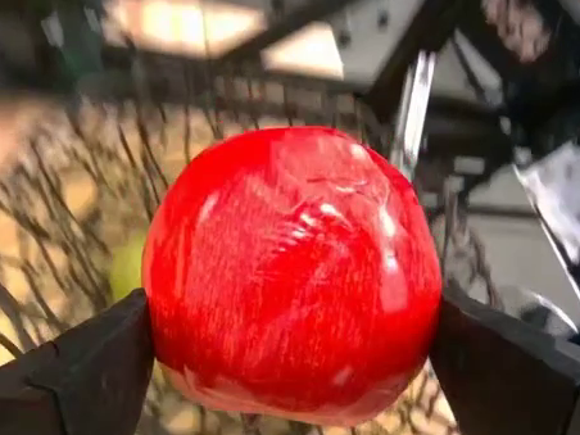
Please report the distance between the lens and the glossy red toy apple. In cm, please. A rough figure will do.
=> 9
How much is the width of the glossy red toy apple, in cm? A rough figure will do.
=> 7
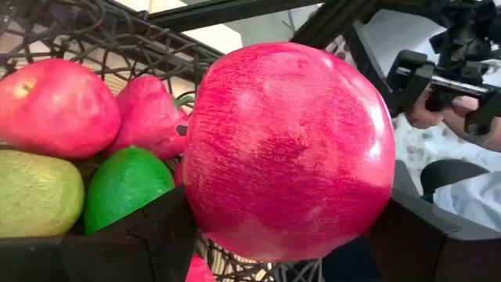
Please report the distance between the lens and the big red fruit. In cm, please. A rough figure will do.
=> 7
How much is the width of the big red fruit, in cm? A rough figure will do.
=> 7
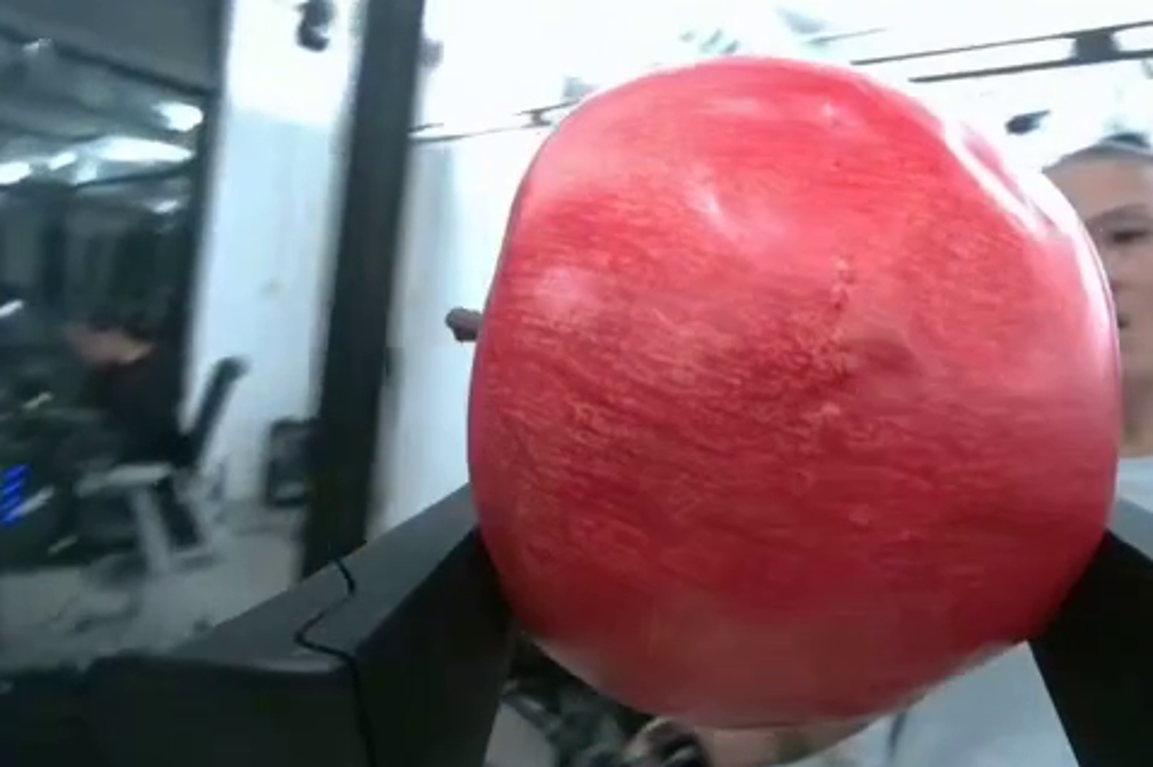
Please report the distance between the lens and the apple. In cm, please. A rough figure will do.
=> 8
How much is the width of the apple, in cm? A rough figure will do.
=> 7
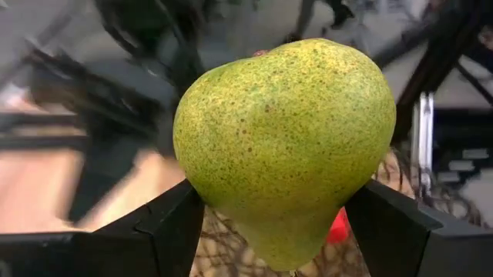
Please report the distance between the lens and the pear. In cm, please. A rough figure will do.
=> 7
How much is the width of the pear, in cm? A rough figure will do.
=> 7
